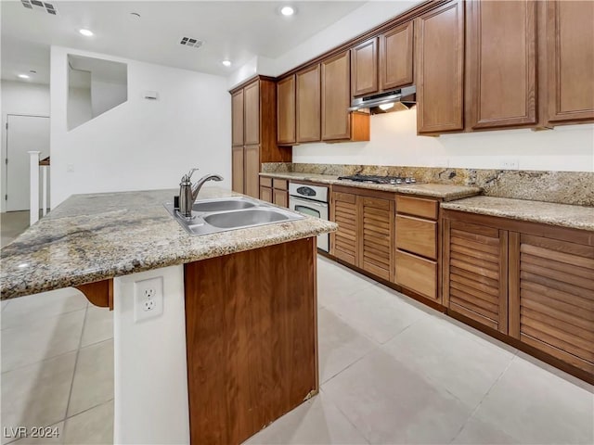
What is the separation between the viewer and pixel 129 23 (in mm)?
3570

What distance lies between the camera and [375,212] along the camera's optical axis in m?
2.86

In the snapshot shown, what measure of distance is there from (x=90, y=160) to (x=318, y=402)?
4.86m

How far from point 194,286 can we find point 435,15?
288 centimetres

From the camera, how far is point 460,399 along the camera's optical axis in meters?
1.56

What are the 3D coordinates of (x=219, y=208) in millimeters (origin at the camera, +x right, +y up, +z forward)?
(-531, 99, 2029)

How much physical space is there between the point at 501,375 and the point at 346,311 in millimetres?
1089

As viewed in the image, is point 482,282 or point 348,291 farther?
point 348,291

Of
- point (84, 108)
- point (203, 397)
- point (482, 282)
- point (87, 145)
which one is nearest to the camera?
point (203, 397)

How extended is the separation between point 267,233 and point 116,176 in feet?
15.3

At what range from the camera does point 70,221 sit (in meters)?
1.36

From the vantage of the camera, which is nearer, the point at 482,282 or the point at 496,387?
the point at 496,387

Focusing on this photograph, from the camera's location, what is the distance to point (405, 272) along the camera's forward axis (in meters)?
2.61

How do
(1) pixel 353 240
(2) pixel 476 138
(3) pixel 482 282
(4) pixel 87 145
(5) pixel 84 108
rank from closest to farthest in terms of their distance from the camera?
(3) pixel 482 282
(2) pixel 476 138
(1) pixel 353 240
(4) pixel 87 145
(5) pixel 84 108

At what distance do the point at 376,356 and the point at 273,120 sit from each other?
13.0 feet

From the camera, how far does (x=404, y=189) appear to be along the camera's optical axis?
2.51 meters

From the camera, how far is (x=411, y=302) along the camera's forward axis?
2.62 m

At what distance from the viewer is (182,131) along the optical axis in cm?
526

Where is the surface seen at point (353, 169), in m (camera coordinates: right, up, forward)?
(0.73, 0.69, 3.85)

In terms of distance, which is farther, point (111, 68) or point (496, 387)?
point (111, 68)

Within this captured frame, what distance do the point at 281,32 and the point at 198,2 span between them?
3.65 feet

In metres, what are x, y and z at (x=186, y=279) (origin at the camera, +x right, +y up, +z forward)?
(-0.40, -0.21, 1.07)

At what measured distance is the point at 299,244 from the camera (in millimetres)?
1386
